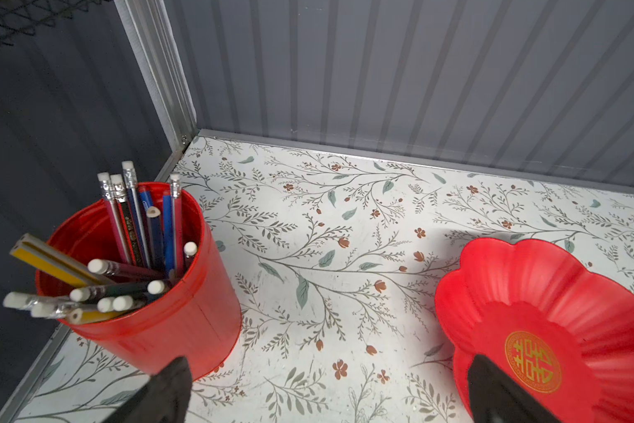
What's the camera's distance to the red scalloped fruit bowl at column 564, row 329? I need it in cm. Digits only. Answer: 33.7
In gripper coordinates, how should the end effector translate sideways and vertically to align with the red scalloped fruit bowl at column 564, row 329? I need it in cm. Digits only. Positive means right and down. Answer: (28.9, 18.2)
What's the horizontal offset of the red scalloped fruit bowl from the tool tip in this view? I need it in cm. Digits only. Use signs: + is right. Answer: 28.9
